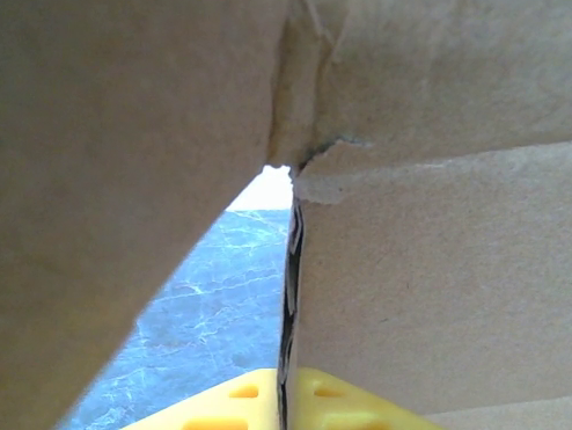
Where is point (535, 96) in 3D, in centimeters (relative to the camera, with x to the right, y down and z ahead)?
(3.6, -1.7, 6.6)

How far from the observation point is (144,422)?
2.72 inches

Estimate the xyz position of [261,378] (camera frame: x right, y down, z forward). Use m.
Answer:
(-0.005, 0.031, 0.085)

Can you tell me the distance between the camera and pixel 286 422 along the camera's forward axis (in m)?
0.07

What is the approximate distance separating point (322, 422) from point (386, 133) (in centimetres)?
4.5

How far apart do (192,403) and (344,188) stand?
44 mm

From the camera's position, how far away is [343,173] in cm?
6.8

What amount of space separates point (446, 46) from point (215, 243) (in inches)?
12.79

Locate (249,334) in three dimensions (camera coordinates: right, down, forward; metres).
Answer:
(-0.024, 0.077, 0.293)

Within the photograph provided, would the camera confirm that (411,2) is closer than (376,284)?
Yes

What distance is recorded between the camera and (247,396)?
80mm

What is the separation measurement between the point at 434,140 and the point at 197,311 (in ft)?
0.88

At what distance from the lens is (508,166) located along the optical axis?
0.243ft

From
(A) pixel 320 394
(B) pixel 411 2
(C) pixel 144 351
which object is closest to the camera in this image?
(B) pixel 411 2

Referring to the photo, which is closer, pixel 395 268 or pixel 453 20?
pixel 453 20

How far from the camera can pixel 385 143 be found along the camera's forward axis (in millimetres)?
67

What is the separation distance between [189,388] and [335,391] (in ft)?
0.66

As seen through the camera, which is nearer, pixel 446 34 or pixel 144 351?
pixel 446 34

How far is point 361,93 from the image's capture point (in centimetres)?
6.2

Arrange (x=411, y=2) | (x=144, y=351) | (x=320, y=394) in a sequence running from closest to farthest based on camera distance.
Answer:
(x=411, y=2) → (x=320, y=394) → (x=144, y=351)

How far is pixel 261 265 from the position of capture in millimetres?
348

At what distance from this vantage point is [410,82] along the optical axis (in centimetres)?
6.2

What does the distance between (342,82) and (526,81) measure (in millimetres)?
27
